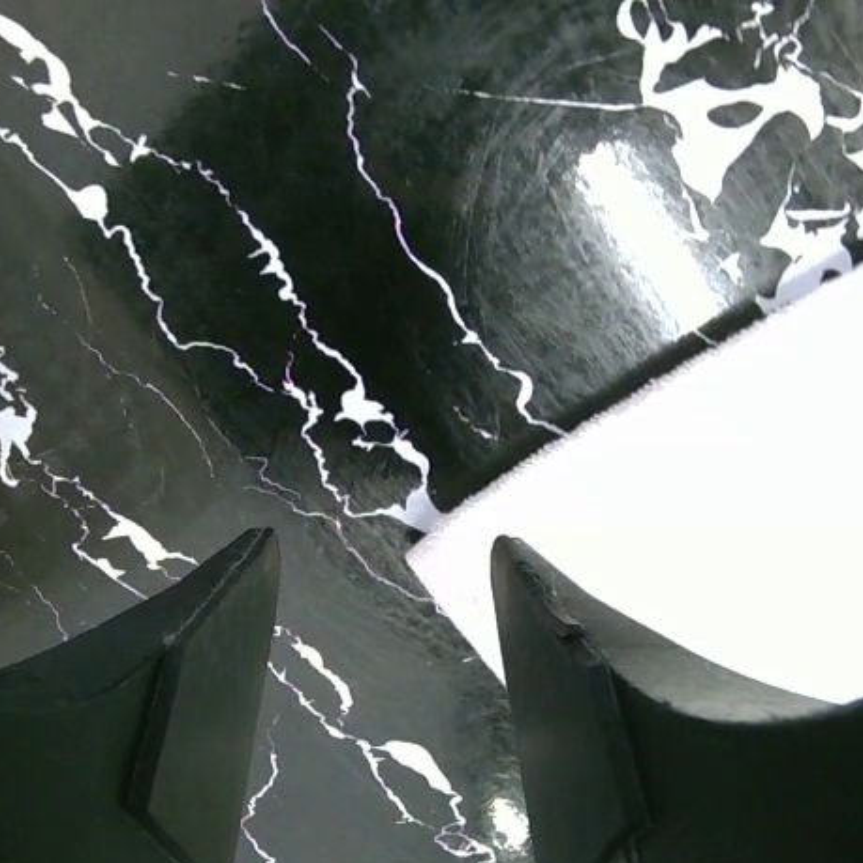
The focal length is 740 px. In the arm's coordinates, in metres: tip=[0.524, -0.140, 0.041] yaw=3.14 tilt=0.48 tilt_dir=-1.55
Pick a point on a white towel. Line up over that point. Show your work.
White towel: pixel (781, 506)
Going straight down, the gripper lands at: (387, 498)
Offset right in the image: about 0.093 m
Offset up in the image: about -0.001 m
Image right, in the arm's axes = (cos(yaw), sin(yaw)) = (cos(3.14), sin(3.14)) = (-1.000, 0.002)
Image up, in the arm's axes = (-sin(yaw), cos(yaw)) = (-0.002, -1.000)
Move = offset right * image right + offset up * image up = 0.093 * (-1.000, 0.002) + (-0.001) * (-0.002, -1.000) = (-0.093, 0.001) m
Target = tip + move = (0.524, -0.140) + (-0.093, 0.001) = (0.431, -0.139) m
Length of the move = sqrt((-0.093)^2 + 0.001^2) = 0.093 m
Lined up to begin with (within 0.02 m)? 0.093 >= 0.02, so no
